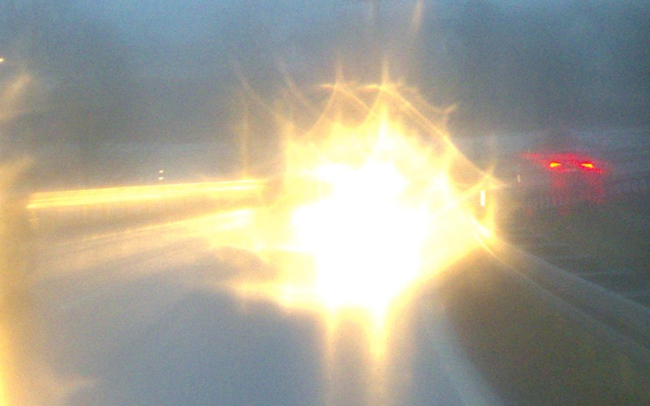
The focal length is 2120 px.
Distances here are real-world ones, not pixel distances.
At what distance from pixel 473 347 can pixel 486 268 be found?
8.37 meters

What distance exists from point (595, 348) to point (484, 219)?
9544mm

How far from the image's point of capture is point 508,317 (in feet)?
65.4

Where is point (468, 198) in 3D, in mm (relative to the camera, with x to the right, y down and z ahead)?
(1701, -58, 25183)

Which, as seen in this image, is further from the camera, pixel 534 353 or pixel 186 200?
pixel 186 200

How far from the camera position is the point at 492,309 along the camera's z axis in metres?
20.5

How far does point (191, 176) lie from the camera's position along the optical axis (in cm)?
4967

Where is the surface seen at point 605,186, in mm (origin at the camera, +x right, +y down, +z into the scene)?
(10471, -636, 79614)

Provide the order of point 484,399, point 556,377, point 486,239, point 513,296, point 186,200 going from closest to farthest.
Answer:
1. point 484,399
2. point 556,377
3. point 513,296
4. point 486,239
5. point 186,200

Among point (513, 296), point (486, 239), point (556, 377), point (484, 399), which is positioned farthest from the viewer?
point (486, 239)

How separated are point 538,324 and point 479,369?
474cm

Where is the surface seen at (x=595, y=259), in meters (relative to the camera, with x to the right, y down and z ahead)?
(1.98, 0.41, 15.61)

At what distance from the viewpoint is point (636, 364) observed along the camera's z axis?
44.8ft

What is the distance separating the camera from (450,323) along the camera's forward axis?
19.1 m

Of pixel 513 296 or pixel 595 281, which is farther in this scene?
pixel 513 296

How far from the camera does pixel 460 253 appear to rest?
25.2 meters

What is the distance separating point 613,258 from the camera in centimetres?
1549

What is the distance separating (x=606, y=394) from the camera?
14.1 metres

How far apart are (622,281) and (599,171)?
219ft

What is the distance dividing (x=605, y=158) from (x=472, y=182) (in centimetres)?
5530

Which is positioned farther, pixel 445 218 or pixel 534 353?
pixel 445 218

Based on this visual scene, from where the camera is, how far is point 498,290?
24.6 metres

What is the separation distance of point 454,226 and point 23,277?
6.65m
